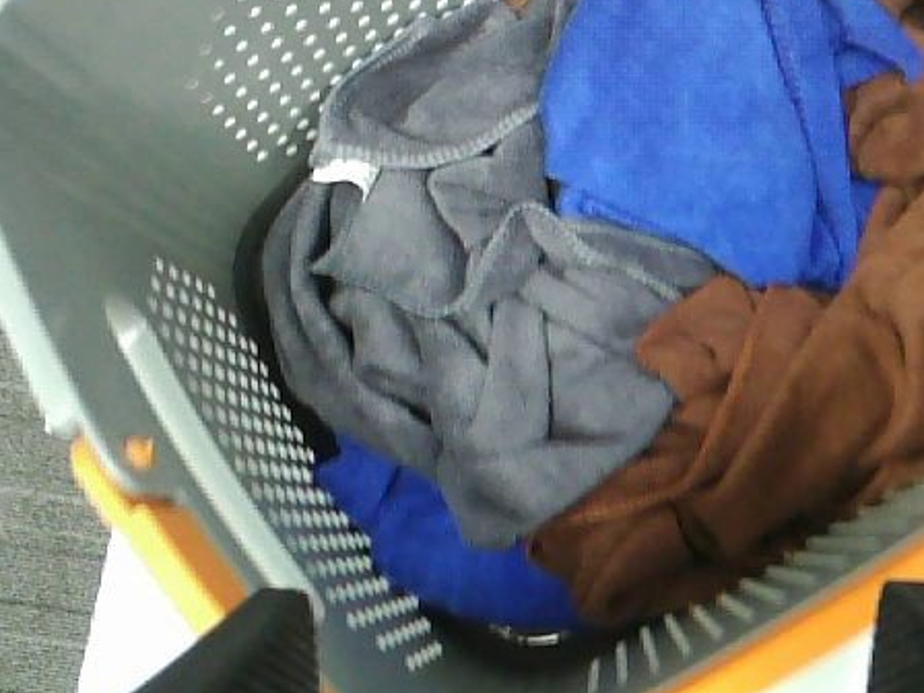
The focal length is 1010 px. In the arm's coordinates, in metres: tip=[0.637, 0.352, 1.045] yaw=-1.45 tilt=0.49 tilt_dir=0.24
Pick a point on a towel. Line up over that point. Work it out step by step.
Towel: at (706, 62)
Where the gripper would land: (617, 563)
Gap right in the picture: about 0.032 m
Gap up in the picture: about 0.189 m
Picture right, in the arm's axes = (cos(yaw), sin(yaw)) = (cos(-1.45), sin(-1.45)) = (0.121, -0.993)
Picture up, in the arm's axes = (-sin(yaw), cos(yaw)) = (0.993, 0.121)
Move = gap right * picture right + gap up * picture up = 0.032 * (0.121, -0.993) + 0.189 * (0.993, 0.121) = (0.192, -0.009) m
Goal = tip + move = (0.637, 0.352) + (0.192, -0.009) = (0.829, 0.343) m
Length of the move = sqrt(0.192^2 + (-0.009)^2) = 0.192 m
Already lined up (within 0.02 m)? 0.192 >= 0.02, so no
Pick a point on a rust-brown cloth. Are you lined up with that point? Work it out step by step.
Rust-brown cloth: at (821, 399)
Where the gripper would land: (617, 563)
Gap right in the picture: about 0.073 m
Gap up in the picture: about 0.060 m
Picture right, in the arm's axes = (cos(yaw), sin(yaw)) = (cos(-1.45), sin(-1.45)) = (0.121, -0.993)
Picture up, in the arm's axes = (-sin(yaw), cos(yaw)) = (0.993, 0.121)
Move = gap right * picture right + gap up * picture up = 0.073 * (0.121, -0.993) + 0.060 * (0.993, 0.121) = (0.068, -0.065) m
Goal = tip + move = (0.637, 0.352) + (0.068, -0.065) = (0.705, 0.287) m
Length of the move = sqrt(0.068^2 + (-0.065)^2) = 0.094 m
Lined up (within 0.02 m)? 0.094 >= 0.02, so no
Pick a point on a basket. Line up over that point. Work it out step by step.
Basket: at (133, 85)
Where the gripper would land: (617, 563)
Gap right in the picture: about -0.152 m
Gap up in the picture: about 0.149 m
Picture right, in the arm's axes = (cos(yaw), sin(yaw)) = (cos(-1.45), sin(-1.45)) = (0.121, -0.993)
Picture up, in the arm's axes = (-sin(yaw), cos(yaw)) = (0.993, 0.121)
Move = gap right * picture right + gap up * picture up = -0.152 * (0.121, -0.993) + 0.149 * (0.993, 0.121) = (0.130, 0.169) m
Goal = tip + move = (0.637, 0.352) + (0.130, 0.169) = (0.767, 0.521) m
Length of the move = sqrt(0.130^2 + 0.169^2) = 0.213 m
Already lined up (within 0.02 m)? 0.213 >= 0.02, so no
